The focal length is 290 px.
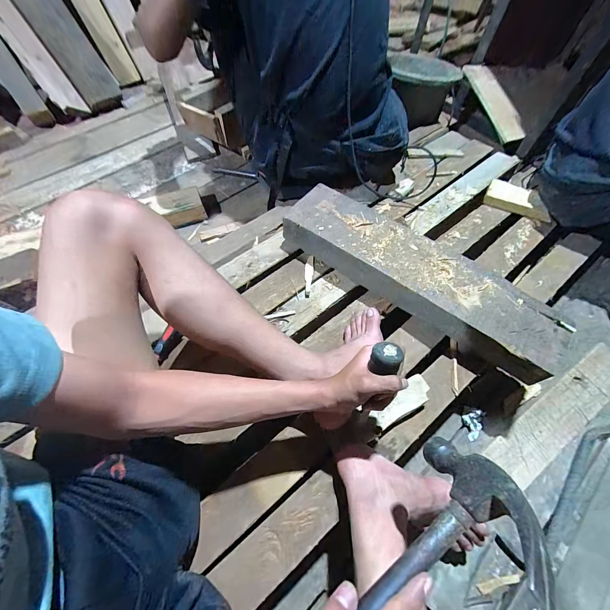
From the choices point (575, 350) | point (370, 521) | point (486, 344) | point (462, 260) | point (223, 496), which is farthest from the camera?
point (575, 350)

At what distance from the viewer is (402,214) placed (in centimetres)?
75.1

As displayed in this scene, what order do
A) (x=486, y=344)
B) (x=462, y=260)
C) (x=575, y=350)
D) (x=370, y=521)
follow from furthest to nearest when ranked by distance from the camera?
(x=575, y=350), (x=462, y=260), (x=486, y=344), (x=370, y=521)

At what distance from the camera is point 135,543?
305 mm

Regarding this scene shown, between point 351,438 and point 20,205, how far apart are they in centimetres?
126.8

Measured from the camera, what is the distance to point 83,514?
0.972 ft

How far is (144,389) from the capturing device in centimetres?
32.5

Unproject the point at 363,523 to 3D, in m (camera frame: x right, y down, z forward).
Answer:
(0.071, 0.264, 0.351)

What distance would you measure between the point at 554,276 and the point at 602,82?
413mm

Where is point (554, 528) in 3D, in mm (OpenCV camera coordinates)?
(434, 389, 505)

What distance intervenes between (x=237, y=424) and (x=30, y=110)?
1707mm

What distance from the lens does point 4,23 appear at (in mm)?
1117

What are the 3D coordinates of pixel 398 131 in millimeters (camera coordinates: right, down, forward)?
(211, -391, 653)

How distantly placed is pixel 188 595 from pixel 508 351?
55.4cm

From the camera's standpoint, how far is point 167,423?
1.079 feet

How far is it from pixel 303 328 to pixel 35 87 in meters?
1.562

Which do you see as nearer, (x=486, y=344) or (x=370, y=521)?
(x=370, y=521)

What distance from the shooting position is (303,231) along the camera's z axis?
62.9cm

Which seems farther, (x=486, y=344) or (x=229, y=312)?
(x=486, y=344)

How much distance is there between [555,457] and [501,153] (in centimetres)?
80.7

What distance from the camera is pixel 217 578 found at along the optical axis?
1.277 ft

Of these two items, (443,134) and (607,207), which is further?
(443,134)

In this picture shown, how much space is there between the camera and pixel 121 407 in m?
0.308
